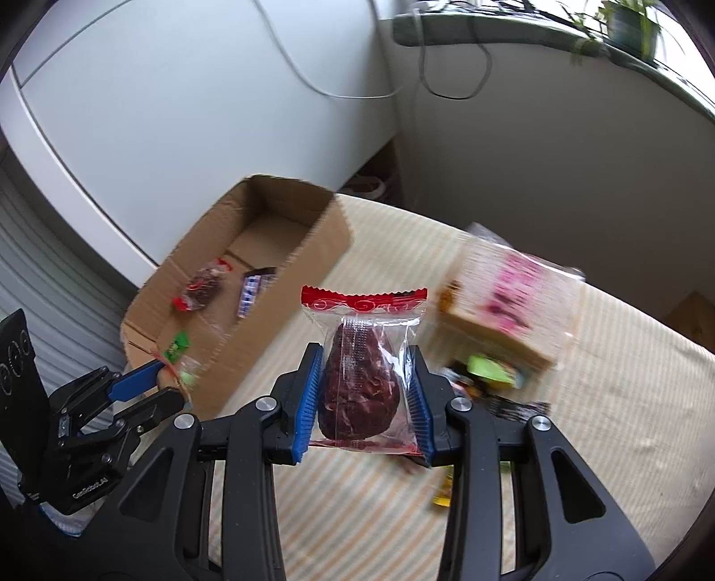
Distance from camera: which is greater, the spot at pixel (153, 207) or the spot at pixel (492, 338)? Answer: The spot at pixel (153, 207) is further.
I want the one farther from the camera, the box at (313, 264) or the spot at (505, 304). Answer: The box, by depth.
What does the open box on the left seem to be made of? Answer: It seems to be made of brown cardboard.
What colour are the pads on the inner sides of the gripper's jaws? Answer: The pads are blue.
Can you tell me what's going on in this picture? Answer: A black gripper is holding a clear packet with something dark red inside above a striped cloth, with an open box holding a few wrapped items on the left and more packages on the right.
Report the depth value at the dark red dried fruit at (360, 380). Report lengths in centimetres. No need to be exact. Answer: Its depth is about 9 cm.
